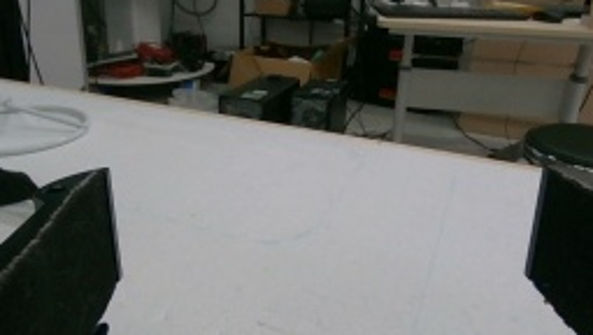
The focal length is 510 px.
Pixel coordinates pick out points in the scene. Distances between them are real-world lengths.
The point at (419, 333) to the point at (373, 119), how far? No need to be exact.
The segment joining the point at (419, 333) and the point at (373, 119) has a length of 8 ft.
Depth of the point at (17, 47) from the viewer? No need to be exact.
From where the picture was taken, the point at (17, 47) is about 5 ft away.
ok so the point at (461, 170) and the point at (533, 324), which one is further away from the camera in this shot
Of the point at (461, 170) and the point at (533, 324), the one with the larger depth is the point at (461, 170).
Measure the straight-line distance from the point at (443, 45) to the point at (461, 170). No need to be exact.
Straight-line distance, the point at (443, 45) to the point at (461, 170): 7 ft.
Report the depth value at the point at (373, 119). No need to be exact.
The distance from the camera to the point at (373, 119) is 9 ft.
So how far away from us is the point at (443, 45) in this picture? No need to be exact.
Along the camera's viewing axis, the point at (443, 45) is 8 ft out.
From this vantage point, how far off is the point at (405, 70)? No need to be exact.
Measured from the camera, the point at (405, 70) is 6 ft away.
